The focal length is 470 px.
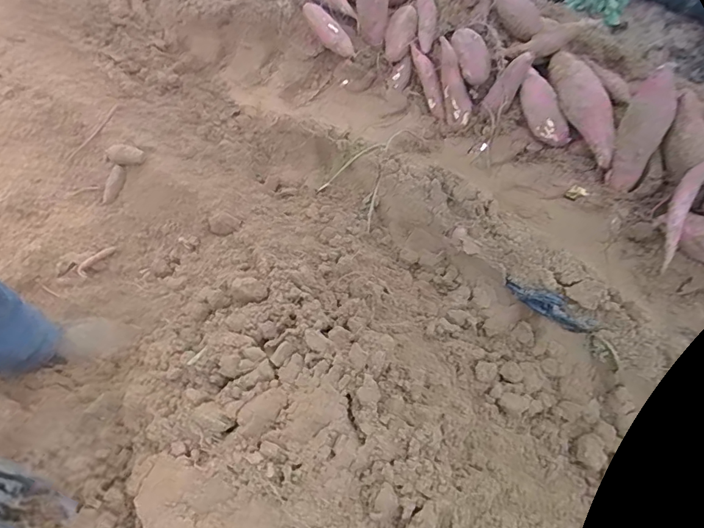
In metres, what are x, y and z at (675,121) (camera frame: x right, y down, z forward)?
(0.585, -0.259, 0.856)

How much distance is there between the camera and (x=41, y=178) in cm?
114.7

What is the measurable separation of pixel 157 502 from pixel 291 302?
1.038ft

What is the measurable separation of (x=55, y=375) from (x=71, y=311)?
0.167 m

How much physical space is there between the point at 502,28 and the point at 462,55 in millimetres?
134

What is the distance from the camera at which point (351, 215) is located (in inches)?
41.97

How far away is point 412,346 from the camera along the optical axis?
0.794 m

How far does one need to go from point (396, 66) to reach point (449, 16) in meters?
0.168

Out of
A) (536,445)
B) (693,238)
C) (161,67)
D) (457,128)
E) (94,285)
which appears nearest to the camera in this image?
(536,445)

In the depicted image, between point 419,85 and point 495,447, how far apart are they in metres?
0.870

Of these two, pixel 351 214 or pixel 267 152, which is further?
pixel 267 152

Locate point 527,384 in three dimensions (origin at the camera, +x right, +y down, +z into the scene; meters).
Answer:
(0.311, 0.214, 0.838)

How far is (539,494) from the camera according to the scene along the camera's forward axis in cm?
72.9

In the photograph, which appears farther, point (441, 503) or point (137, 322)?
point (137, 322)

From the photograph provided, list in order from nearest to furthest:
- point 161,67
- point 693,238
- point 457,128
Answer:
point 693,238
point 457,128
point 161,67

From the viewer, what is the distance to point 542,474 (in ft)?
2.505

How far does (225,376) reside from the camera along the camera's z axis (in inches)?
26.03

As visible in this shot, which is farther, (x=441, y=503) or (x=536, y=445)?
(x=536, y=445)

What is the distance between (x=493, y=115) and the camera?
108.2cm

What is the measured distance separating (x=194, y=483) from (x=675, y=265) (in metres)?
0.924

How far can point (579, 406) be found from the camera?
0.847 meters

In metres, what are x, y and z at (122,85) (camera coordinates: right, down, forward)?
(-0.637, -0.497, 1.311)

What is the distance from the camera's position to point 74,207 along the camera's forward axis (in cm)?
111.9
